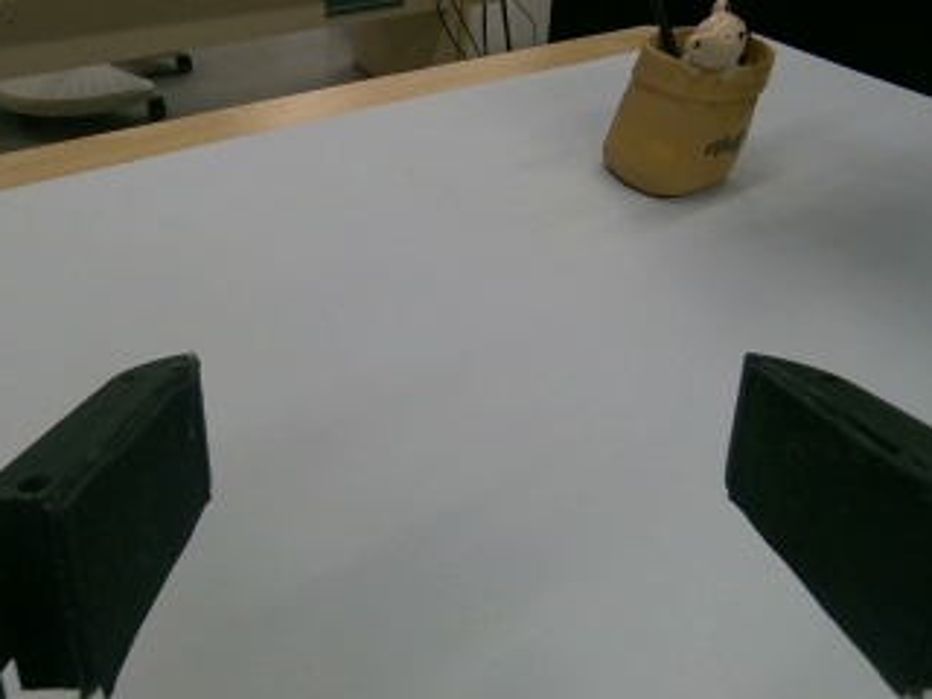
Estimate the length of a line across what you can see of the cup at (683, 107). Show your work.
Actual span ≈ 7.5 cm
Opposite edges: (629, 86), (748, 134)
Apparent span = √((748 - 629)² + (134 - 86)²) = 128 px
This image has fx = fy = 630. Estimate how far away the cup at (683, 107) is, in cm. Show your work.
Distance from the camera = focal length · actual span / apparent span = 630 · 7.5 / 128 = 36.9 cm
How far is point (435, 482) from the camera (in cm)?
23.2
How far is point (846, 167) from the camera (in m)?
0.421
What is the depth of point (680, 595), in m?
0.202
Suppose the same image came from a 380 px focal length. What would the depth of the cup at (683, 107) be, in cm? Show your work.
Distance from the camera = focal length · actual span / apparent span = 380 · 7.5 / 128 = 22.3 cm
